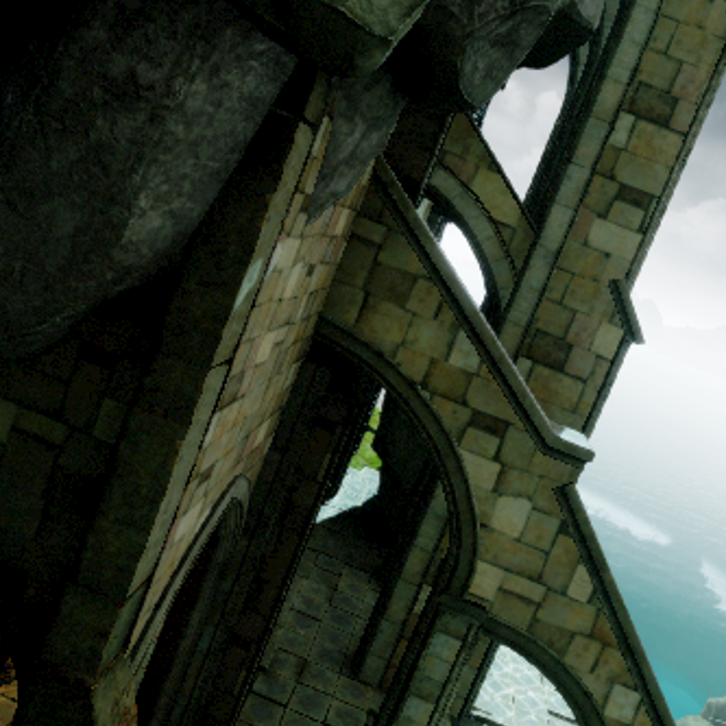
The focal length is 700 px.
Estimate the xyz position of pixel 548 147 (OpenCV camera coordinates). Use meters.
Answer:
(6.02, -6.99, 21.62)

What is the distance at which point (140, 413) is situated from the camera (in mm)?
6804

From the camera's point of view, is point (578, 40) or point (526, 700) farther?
point (526, 700)

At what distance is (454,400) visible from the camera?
10413 mm

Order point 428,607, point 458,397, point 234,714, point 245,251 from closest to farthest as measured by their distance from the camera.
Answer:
point 245,251, point 458,397, point 428,607, point 234,714

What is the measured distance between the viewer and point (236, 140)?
608 centimetres

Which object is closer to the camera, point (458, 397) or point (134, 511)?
point (134, 511)

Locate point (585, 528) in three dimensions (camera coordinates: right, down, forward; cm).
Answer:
(334, 245, 1030)

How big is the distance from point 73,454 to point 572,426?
33.6 feet

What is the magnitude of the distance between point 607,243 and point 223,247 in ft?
31.7

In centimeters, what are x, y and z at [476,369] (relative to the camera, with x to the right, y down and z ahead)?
(172, 8, 1029)

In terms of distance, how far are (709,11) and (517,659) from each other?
1642 cm

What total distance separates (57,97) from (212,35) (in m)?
1.24

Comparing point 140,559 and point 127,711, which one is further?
point 127,711

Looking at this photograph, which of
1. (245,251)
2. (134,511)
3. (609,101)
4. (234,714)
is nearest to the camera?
(245,251)

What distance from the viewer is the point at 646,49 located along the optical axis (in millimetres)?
12861

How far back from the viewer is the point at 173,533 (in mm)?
7564

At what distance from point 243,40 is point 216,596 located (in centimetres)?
879

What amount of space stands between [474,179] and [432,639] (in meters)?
8.60

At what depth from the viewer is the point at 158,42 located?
5175 millimetres

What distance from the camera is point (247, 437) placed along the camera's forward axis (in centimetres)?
916

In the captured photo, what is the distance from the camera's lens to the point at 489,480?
10.5 metres

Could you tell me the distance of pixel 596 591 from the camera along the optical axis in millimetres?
10507
